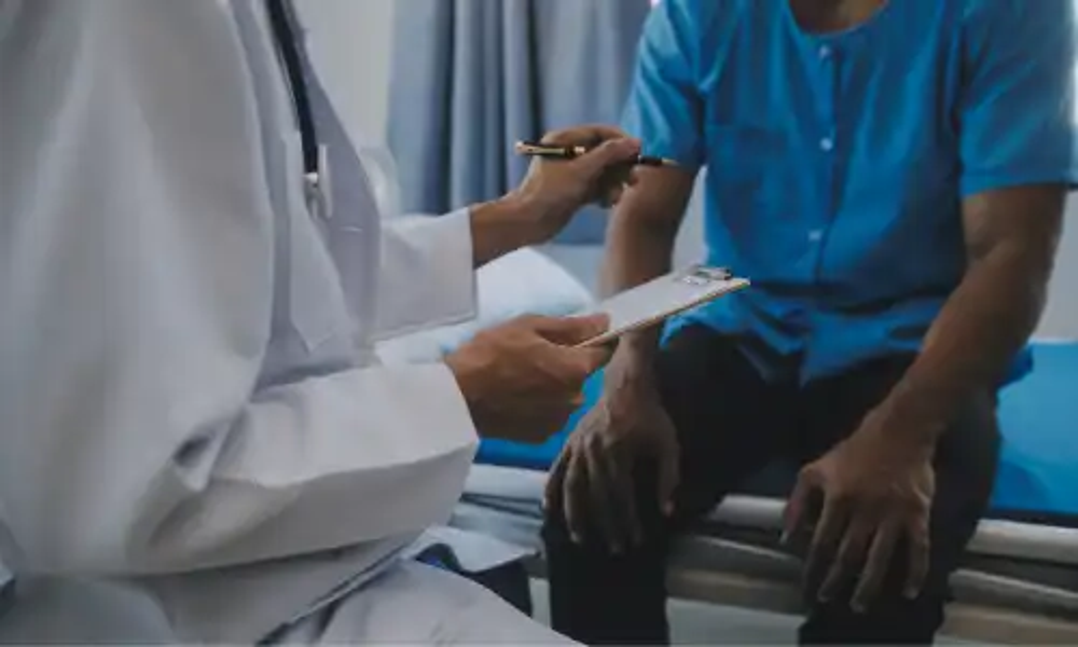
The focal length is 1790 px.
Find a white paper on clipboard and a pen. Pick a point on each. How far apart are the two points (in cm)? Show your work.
White paper on clipboard: at (662, 300), depth: about 148.8 cm
Pen: at (576, 154), depth: about 160.8 cm
Difference in the image plane: about 15.0 cm
Depth difference = 160.8 - 148.8 = 12.0 cm
Distance = sqrt(difference in the image plane^2 + depth difference^2) = sqrt(15.0^2 + 12.0^2) = 19.2 cm
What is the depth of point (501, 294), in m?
1.854
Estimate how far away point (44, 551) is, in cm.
114.3
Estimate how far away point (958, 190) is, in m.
1.474
